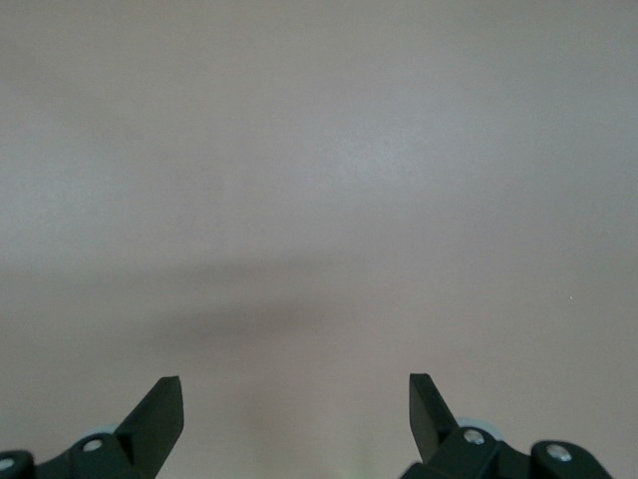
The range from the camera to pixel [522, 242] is 0.638 meters.
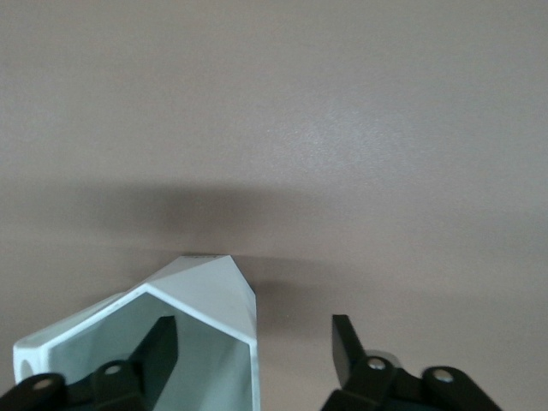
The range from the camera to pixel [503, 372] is 0.224 meters.
